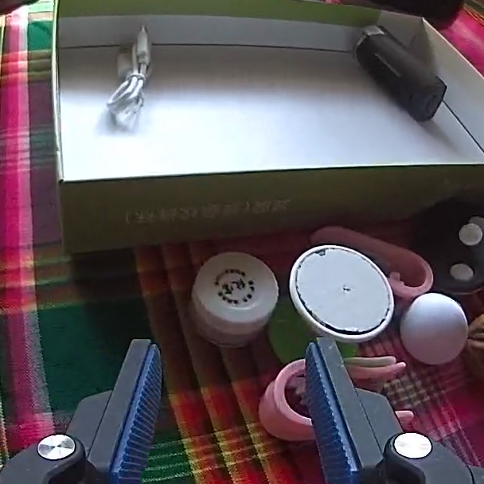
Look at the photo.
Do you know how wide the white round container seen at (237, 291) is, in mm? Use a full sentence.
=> The width across the white round container seen at (237, 291) works out to 25 mm.
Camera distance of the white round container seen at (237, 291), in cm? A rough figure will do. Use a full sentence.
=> The depth of the white round container seen at (237, 291) is 15 cm.
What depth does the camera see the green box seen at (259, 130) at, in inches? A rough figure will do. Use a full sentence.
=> In this image, the depth of the green box seen at (259, 130) is roughly 9 in.
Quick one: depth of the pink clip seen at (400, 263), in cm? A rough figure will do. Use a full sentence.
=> Along the camera's viewing axis, the pink clip seen at (400, 263) is 18 cm out.
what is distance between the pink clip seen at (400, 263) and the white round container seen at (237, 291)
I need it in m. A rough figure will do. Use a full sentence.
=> The distance of the pink clip seen at (400, 263) from the white round container seen at (237, 291) is about 0.07 m.
